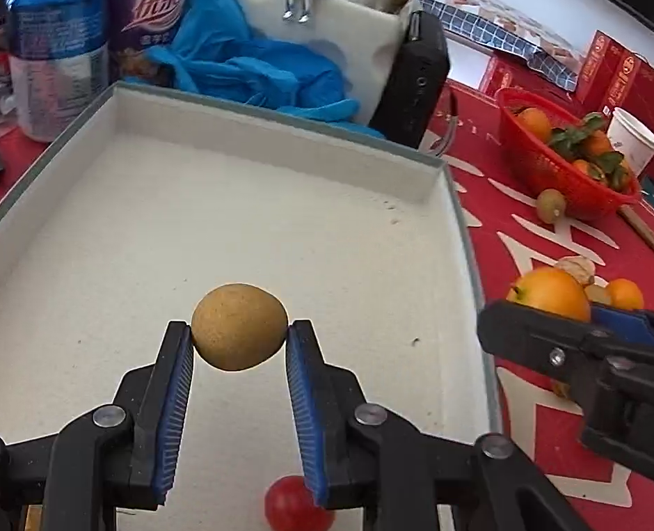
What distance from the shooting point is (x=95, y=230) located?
183 mm

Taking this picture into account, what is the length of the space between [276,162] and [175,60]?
0.090 meters

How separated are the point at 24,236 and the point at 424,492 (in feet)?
0.618

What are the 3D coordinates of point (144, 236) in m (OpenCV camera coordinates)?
(-0.087, -0.013, 0.190)

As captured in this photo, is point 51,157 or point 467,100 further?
point 467,100

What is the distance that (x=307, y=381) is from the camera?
0.093 m

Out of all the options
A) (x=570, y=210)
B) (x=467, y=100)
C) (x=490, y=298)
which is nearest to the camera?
(x=490, y=298)

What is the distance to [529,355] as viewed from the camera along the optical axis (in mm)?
128

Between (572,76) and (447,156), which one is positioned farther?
(572,76)

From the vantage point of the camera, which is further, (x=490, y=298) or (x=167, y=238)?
(x=490, y=298)

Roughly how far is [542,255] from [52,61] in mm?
338

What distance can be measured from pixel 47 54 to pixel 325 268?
0.189 meters

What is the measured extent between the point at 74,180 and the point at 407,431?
0.674 ft

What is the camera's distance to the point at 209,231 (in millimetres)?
205

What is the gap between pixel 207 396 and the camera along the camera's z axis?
150mm

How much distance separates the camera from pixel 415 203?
25.8 centimetres

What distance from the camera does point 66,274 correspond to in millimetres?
162

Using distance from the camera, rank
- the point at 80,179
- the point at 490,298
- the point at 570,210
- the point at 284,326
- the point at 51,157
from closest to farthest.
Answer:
the point at 284,326 → the point at 51,157 → the point at 80,179 → the point at 490,298 → the point at 570,210

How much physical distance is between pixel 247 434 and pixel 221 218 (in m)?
0.112

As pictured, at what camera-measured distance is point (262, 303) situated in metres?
0.114

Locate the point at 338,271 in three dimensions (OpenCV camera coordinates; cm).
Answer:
(0.6, 0.3, 21.2)

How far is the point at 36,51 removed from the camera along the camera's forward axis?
16.8 centimetres

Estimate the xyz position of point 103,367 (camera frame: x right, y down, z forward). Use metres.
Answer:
(-0.083, 0.041, 0.143)
